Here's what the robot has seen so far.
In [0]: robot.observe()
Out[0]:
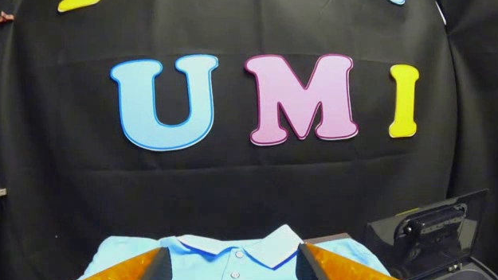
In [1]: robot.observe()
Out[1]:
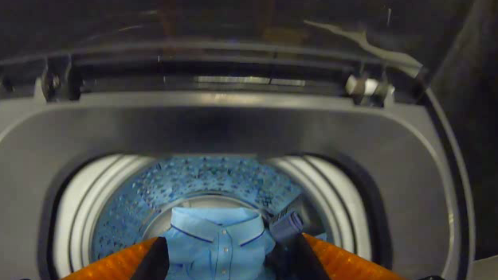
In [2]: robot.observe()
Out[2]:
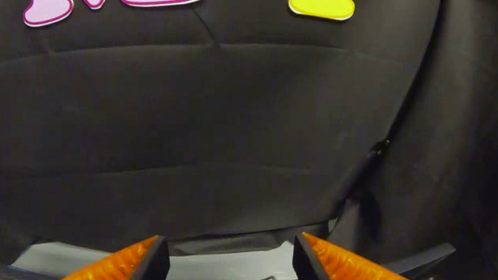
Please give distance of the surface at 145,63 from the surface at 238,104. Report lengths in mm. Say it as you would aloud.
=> Two hundred fifteen millimetres
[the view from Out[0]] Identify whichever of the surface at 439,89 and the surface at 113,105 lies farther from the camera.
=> The surface at 439,89
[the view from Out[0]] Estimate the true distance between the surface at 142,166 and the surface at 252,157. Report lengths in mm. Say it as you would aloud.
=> Three hundred thirty-nine millimetres
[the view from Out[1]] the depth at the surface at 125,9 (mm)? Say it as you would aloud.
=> One hundred forty-two millimetres
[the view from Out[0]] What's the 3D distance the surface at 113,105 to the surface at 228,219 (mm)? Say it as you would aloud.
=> Five hundred forty-eight millimetres
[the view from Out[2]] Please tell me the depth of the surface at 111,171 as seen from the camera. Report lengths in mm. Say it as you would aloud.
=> Five hundred sixty-five millimetres
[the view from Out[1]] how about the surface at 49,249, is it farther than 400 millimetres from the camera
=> Nope
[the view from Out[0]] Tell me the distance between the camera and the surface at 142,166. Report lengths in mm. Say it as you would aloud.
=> Seven hundred thirty-nine millimetres
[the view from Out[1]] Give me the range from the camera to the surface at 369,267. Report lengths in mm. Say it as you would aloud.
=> One hundred four millimetres
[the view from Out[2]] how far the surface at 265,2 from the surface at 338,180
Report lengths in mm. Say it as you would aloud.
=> Five hundred fifty-nine millimetres
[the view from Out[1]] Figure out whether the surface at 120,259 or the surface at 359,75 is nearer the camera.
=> The surface at 120,259
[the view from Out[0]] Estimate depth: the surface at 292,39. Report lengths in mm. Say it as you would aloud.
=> Seven hundred sixty-seven millimetres
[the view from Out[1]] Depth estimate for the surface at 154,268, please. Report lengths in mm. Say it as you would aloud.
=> One hundred eighteen millimetres
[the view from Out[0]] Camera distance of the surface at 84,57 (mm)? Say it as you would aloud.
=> Six hundred eighty-one millimetres
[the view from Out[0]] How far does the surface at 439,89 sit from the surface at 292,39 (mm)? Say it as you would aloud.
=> Six hundred eighty-one millimetres
